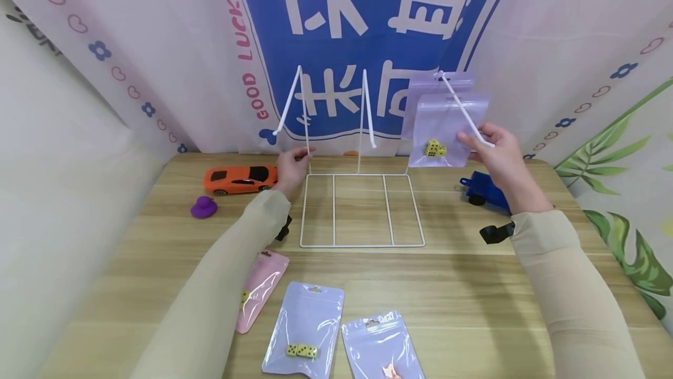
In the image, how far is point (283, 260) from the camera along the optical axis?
0.48 meters

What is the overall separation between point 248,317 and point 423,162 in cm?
41.7

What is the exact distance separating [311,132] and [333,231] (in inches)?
9.88

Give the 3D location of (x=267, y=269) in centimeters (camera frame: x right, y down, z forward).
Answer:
(-14.3, 16.3, 46.8)

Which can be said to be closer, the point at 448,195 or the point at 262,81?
the point at 262,81

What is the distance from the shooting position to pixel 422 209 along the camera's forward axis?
1.882 ft

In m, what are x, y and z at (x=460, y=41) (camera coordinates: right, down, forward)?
(0.195, -0.277, 0.425)

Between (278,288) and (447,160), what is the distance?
1.298ft

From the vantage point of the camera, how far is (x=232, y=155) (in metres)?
0.64

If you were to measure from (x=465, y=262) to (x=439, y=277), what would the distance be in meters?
0.07

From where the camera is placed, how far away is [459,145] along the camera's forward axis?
42.5 cm

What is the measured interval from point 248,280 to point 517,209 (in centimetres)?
45.7

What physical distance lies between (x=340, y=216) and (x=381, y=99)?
28.4 cm

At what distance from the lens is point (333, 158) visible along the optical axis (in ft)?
2.17

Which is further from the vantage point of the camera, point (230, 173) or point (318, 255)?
point (230, 173)

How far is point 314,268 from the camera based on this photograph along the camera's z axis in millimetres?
479

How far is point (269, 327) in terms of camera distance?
0.42 metres

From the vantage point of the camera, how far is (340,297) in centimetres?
45.3

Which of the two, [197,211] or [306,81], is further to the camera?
[197,211]

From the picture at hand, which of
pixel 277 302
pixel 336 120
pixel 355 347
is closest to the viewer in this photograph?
pixel 355 347

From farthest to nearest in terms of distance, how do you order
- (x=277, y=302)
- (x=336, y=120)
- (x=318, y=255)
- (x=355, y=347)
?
(x=336, y=120)
(x=318, y=255)
(x=277, y=302)
(x=355, y=347)

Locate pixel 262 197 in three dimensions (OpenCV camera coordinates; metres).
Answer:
(-0.134, 0.013, 0.415)

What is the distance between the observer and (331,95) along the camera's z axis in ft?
1.60
